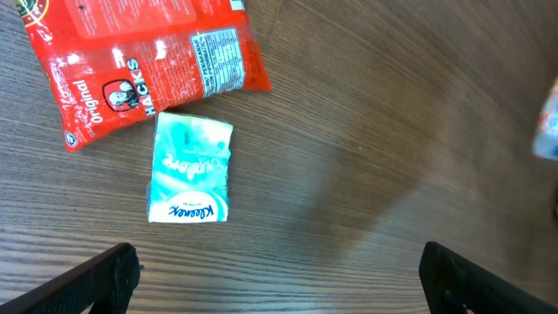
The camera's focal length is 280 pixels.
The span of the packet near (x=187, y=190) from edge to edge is 0.050m.
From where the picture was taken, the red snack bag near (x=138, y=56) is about 0.159m away.
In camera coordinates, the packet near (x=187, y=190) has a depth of 0.187m.
